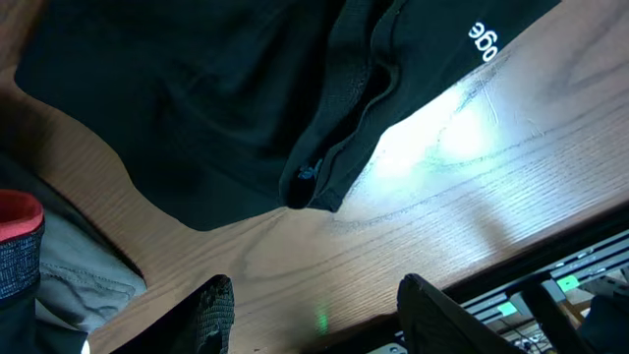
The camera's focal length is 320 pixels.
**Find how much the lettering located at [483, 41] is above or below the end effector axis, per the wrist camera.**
up by 2.5 in

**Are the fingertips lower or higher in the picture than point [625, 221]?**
lower

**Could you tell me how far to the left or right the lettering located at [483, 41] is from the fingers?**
right by 3.7 in

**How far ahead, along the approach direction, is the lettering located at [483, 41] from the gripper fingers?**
4.9 in

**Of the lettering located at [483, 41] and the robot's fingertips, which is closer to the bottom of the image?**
the robot's fingertips

